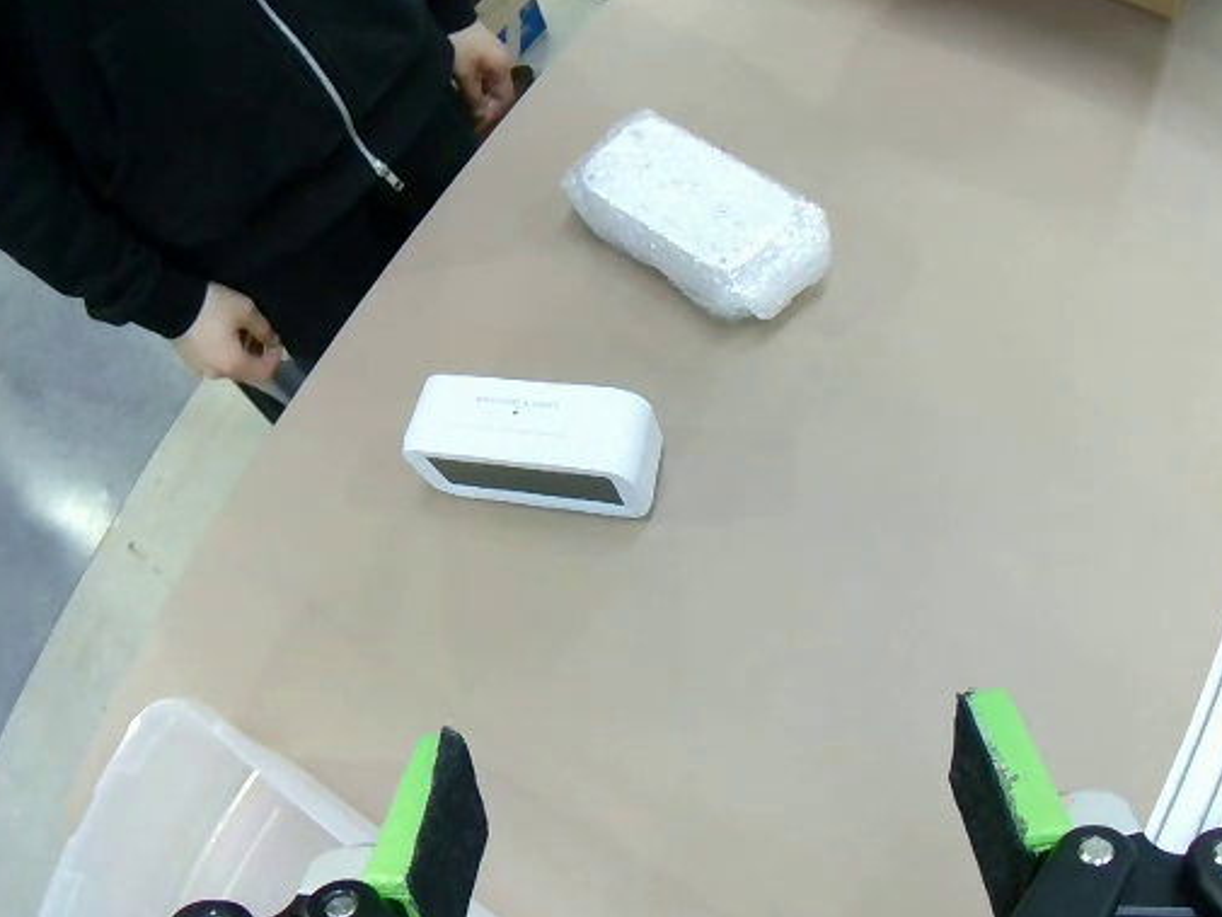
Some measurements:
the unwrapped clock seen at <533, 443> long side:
141 mm
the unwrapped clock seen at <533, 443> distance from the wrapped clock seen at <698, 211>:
177 mm
